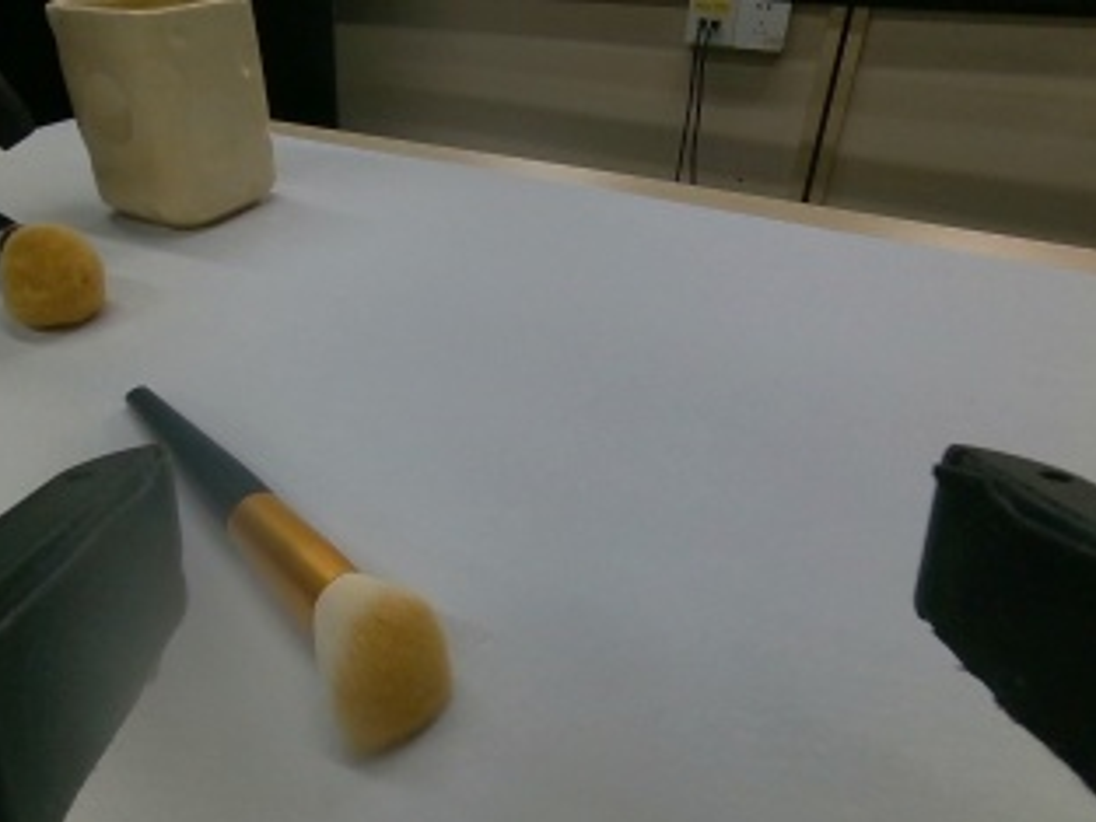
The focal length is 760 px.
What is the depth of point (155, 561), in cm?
8.2
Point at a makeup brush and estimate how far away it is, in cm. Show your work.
Position in the image: (50, 260)
Edge pixels: (0, 272), (81, 238)
Span in the image = √((81 - 0)² + (272 - 238)²) = 88 px
Physical span ≈ 3.4 cm
Distance from the camera = focal length × physical span / span in the image = 760 × 3.4 / 88 = 29.4 cm
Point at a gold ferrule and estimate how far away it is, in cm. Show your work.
Position in the image: (285, 550)
Edge pixels: (264, 575), (311, 528)
Span in the image = √((311 - 264)² + (575 - 528)²) = 66 px
Physical span ≈ 1.7 cm
Distance from the camera = focal length × physical span / span in the image = 760 × 1.7 / 66 = 19.6 cm
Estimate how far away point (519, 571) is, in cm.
20.5
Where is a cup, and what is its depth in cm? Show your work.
Position in the image: (162, 61)
Edge pixels: (78, 119), (262, 95)
Span in the image = √((262 - 78)² + (119 - 95)²) = 186 px
Physical span ≈ 9.6 cm
Distance from the camera = focal length × physical span / span in the image = 760 × 9.6 / 186 = 39.2 cm
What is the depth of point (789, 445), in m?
0.249
